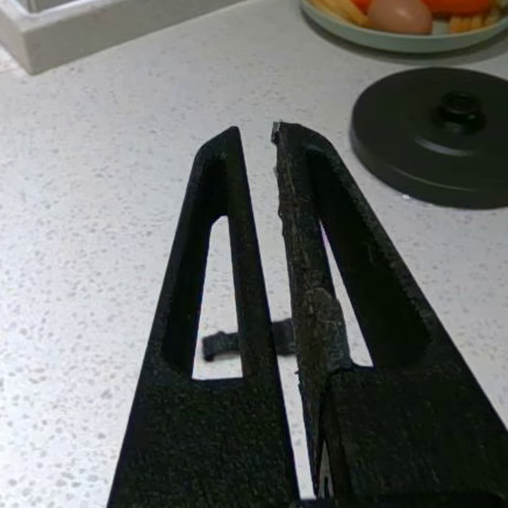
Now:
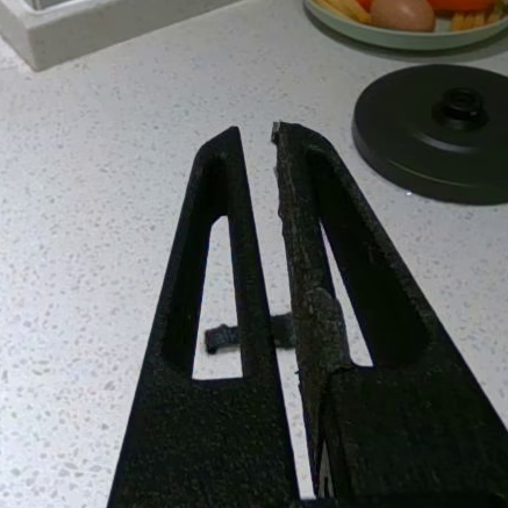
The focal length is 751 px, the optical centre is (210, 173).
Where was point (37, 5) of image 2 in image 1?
[33, 8]
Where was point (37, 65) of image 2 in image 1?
[33, 69]
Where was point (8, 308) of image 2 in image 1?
[4, 315]
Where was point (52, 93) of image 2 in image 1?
[48, 97]
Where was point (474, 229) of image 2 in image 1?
[473, 233]
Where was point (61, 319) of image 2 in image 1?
[57, 326]
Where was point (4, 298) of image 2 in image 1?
out of view
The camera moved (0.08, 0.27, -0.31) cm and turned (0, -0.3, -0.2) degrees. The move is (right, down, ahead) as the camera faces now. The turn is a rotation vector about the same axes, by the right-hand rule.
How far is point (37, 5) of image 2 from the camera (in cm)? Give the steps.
In image 1: (33, 8)
Lens distortion: small
Without the rotation = (33, 8) rotated by (0, 0.3, 0.2) degrees = (38, 8)
Shift in y = 8 - 5 = 3 px, too small to triangulate
Estimated depth ~ 59.4 cm
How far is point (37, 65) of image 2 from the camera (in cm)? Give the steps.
In image 1: (33, 69)
Lens distortion: small
Without the rotation = (33, 69) rotated by (0, 0.3, 0.2) degrees = (38, 69)
Shift in y = 69 - 65 = 4 px, too small to triangulate
Estimated depth ~ 60.4 cm
